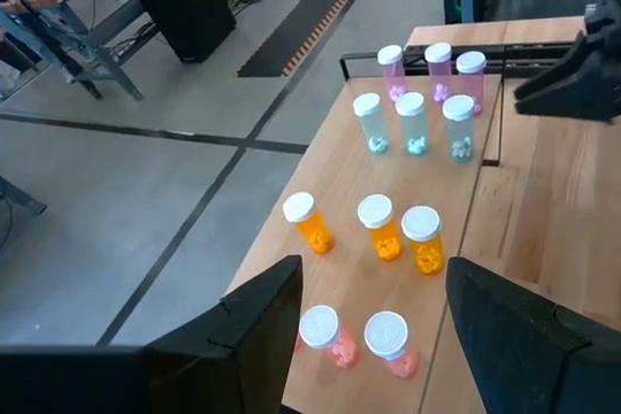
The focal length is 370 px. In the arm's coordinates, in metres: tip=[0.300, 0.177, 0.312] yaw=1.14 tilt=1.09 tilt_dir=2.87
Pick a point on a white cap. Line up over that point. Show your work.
White cap: pixel (386, 329)
Spot straight below the gripper: below the image
Gap right in the image ≈ -0.023 m
Gap up in the image ≈ 0.035 m
Image right, in the arm's axes = (cos(yaw), sin(yaw)) = (cos(1.14), sin(1.14)) = (0.418, 0.909)
Image up, in the arm's axes = (-sin(yaw), cos(yaw)) = (-0.909, 0.418)
Move = gap right × image right + gap up × image up = -0.023 × (0.418, 0.909) + 0.035 × (-0.909, 0.418) = (-0.041, -0.006) m
Target = tip + move = (0.300, 0.177) + (-0.041, -0.006) = (0.259, 0.171) m
Distance to move = √((-0.041)² + (-0.006)²) = 0.041 m
Lined up before the move (within 0.02 m)? 0.041 ≥ 0.02, so no
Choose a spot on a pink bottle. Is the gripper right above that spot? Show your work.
Pink bottle: pixel (472, 61)
Spot straight below the gripper: below the image
Gap right in the image ≈ 0.081 m
Gap up in the image ≈ 0.286 m
Image right, in the arm's axes = (cos(yaw), sin(yaw)) = (cos(1.14), sin(1.14)) = (0.418, 0.909)
Image up, in the arm's axes = (-sin(yaw), cos(yaw)) = (-0.909, 0.418)
Move = gap right × image right + gap up × image up = 0.081 × (0.418, 0.909) + 0.286 × (-0.909, 0.418) = (-0.226, 0.193) m
Target = tip + move = (0.300, 0.177) + (-0.226, 0.193) = (0.074, 0.370) m
Distance to move = √((-0.226)² + 0.193²) = 0.297 m
Lined up (within 0.02 m)? 0.297 ≥ 0.02, so no
